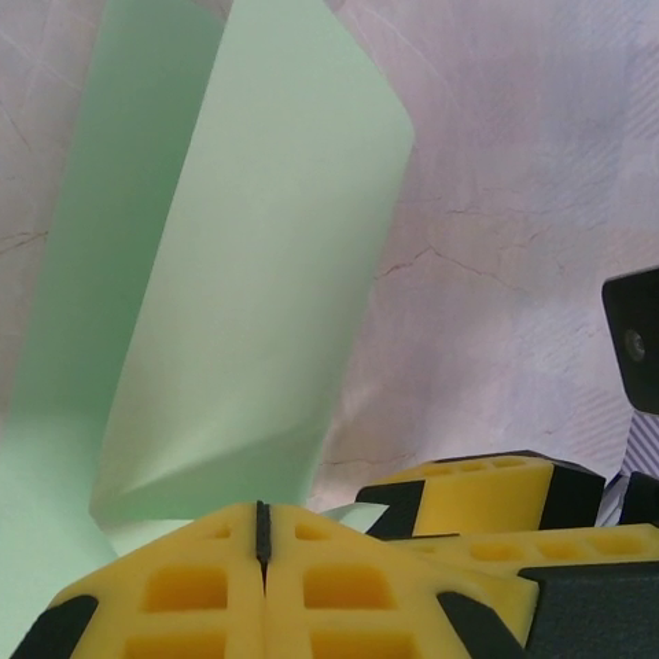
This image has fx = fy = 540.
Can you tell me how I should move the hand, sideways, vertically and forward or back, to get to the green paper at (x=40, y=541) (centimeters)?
4.9 left; 2.0 down; 1.7 forward
